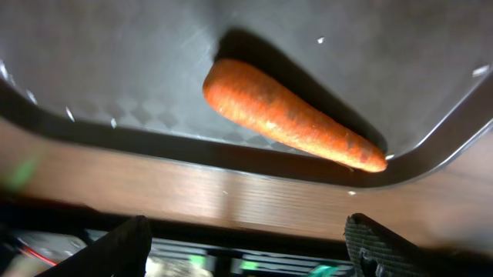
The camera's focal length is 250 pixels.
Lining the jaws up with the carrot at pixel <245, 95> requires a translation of 0.1 centimetres left and 3.8 centimetres up.
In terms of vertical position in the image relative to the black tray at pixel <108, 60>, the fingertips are further down.
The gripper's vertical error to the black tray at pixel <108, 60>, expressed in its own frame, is 5.1 centimetres up.
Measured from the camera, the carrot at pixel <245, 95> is 11.9 centimetres away.
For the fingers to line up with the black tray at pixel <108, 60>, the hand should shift 7.7 centimetres left.
